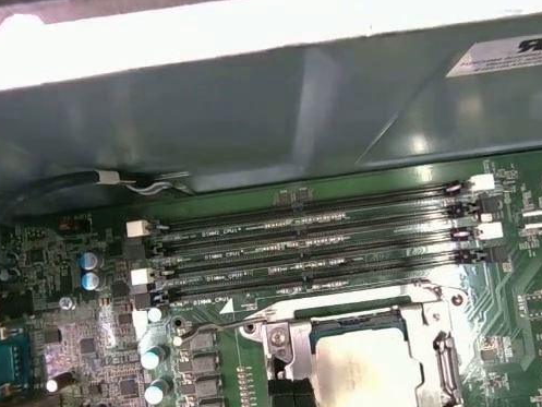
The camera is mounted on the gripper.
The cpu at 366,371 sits 7.2 inches from the camera.
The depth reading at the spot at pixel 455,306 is 7.6 inches.
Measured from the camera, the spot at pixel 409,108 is 4.8 inches away.
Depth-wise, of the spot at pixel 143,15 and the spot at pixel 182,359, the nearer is the spot at pixel 143,15.
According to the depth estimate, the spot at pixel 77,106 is 3.8 inches from the camera.
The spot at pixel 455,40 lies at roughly 3.3 inches from the camera.
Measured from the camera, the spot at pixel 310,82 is 3.8 inches away.
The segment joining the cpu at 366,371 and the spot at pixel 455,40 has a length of 5.6 inches.
